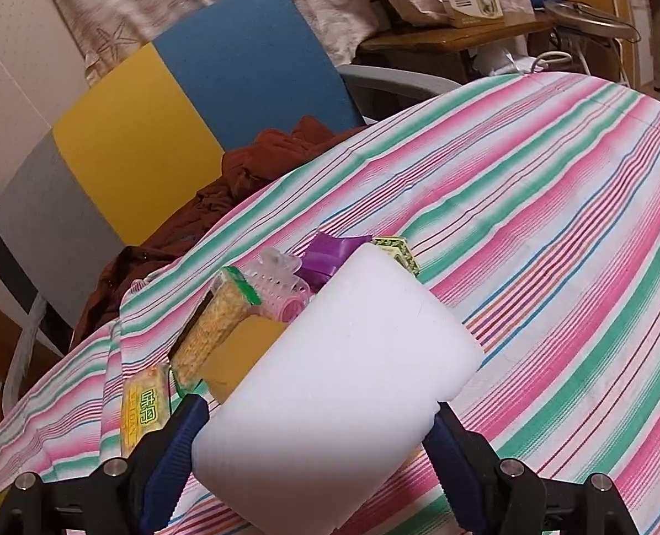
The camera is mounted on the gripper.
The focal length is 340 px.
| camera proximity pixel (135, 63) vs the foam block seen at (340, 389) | foam block seen at (340, 389) |
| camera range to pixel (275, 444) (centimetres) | 8.6 |
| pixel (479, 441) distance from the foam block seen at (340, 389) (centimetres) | 4.3 |
